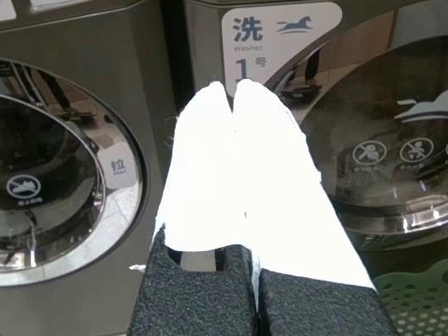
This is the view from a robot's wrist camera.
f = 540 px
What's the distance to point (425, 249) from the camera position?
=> Approximately 108.4 cm
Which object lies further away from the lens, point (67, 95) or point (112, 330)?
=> Point (112, 330)
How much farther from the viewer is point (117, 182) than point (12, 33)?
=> Approximately 24.5 cm
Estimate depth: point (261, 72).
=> Approximately 72.5 cm
